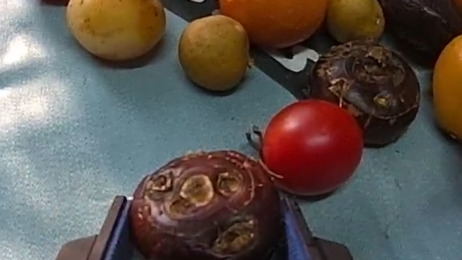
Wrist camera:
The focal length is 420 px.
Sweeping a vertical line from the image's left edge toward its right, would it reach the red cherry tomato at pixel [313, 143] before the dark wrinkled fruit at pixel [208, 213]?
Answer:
no
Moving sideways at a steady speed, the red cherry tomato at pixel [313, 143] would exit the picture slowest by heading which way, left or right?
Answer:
left
